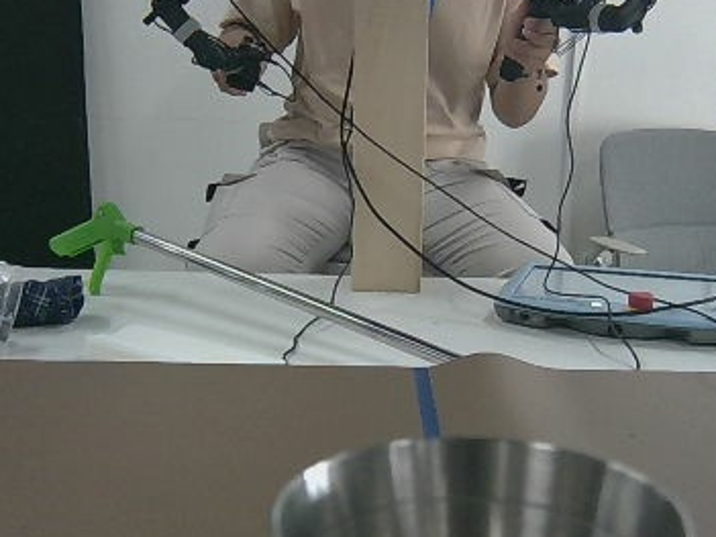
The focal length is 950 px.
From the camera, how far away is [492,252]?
145.6 cm

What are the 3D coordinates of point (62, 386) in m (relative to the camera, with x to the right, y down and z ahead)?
(-0.194, 0.078, 0.627)

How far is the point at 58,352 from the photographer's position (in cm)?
100.8

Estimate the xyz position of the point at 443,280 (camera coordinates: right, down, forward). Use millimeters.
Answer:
(122, 18, 1344)

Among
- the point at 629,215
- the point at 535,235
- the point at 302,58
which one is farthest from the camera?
the point at 629,215

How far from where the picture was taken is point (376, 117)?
123.4cm

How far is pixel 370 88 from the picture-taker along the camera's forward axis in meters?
1.227

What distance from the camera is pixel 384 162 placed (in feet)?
4.069

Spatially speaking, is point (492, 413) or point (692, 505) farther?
point (492, 413)

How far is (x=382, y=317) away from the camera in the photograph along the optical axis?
1160 millimetres

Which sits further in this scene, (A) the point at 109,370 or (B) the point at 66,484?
(A) the point at 109,370

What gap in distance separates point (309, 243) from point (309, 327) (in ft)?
1.408

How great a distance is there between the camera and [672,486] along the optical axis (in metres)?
0.491

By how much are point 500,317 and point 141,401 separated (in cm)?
64.5

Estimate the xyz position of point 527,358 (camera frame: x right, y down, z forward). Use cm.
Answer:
(18.4, 9.8, 102.3)

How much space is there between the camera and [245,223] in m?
1.496

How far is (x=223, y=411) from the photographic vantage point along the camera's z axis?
587 millimetres

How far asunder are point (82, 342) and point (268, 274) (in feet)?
1.253

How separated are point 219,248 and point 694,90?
63.89 inches

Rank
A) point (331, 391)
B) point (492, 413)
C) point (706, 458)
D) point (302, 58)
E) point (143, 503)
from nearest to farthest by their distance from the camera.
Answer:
point (143, 503), point (706, 458), point (492, 413), point (331, 391), point (302, 58)

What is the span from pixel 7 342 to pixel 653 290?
76.5 centimetres

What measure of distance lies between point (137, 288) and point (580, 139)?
161.0 cm

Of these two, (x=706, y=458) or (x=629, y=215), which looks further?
(x=629, y=215)
